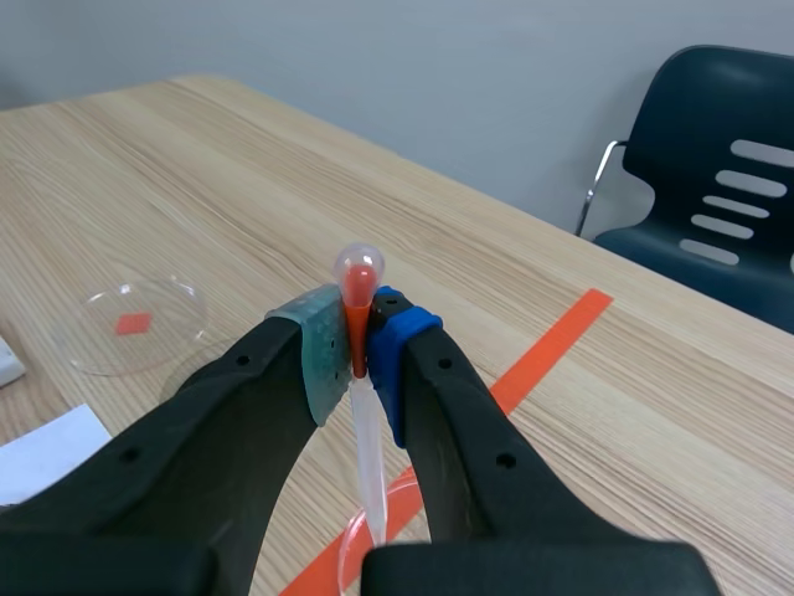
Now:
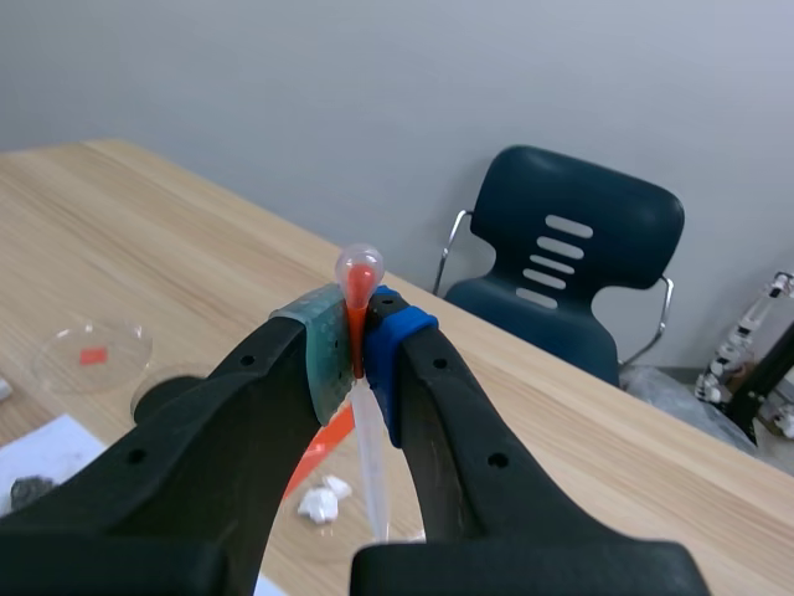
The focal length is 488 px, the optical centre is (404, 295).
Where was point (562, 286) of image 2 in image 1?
[748, 235]
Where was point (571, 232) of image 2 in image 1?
[769, 162]
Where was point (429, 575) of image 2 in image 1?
on the gripper
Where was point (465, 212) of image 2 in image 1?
[617, 143]
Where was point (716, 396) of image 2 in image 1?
out of view
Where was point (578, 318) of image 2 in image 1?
[769, 277]
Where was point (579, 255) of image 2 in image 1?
[780, 192]
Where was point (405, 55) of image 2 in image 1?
out of view
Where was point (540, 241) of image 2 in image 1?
[720, 176]
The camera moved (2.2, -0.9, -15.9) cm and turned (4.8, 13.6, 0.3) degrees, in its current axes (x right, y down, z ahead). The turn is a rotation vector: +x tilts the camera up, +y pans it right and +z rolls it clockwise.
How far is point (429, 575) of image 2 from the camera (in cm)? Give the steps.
Same point in image 1: it moves with the camera, so can't triangulate
Estimated depth ≈ 4.2 cm
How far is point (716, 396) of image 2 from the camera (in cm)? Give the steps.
Same point in image 1: out of view, so can't triangulate
Estimated depth ≈ 159.0 cm
